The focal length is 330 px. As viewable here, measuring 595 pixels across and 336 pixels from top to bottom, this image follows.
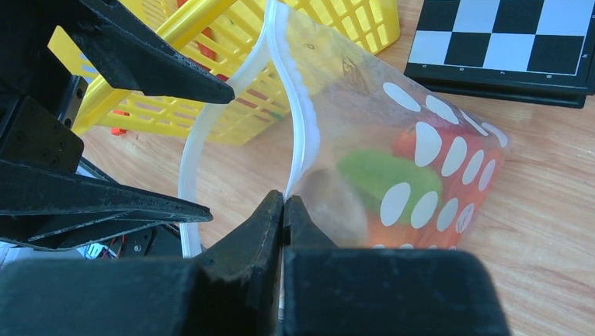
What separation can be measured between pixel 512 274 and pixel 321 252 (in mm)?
344

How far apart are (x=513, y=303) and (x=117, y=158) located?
24.49 inches

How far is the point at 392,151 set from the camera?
0.582 feet

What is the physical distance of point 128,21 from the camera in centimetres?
15.7

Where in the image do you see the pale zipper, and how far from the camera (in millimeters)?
(298,122), 135 millimeters

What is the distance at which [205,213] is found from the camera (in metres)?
0.168

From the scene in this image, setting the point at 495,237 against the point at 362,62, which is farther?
the point at 495,237

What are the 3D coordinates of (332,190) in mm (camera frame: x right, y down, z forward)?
(16, 10, 151)

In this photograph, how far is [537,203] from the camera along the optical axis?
304 mm

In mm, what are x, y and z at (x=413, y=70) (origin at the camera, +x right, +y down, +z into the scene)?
(121, -102, 341)

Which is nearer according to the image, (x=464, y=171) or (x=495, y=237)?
(x=464, y=171)

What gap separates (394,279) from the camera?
3.2 centimetres

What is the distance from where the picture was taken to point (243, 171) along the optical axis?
18.35 inches

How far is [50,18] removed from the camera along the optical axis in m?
0.150

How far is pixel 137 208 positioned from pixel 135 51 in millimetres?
80

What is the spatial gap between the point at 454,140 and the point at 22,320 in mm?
233

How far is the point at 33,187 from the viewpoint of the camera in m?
0.118

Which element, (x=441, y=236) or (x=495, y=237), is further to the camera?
(x=495, y=237)
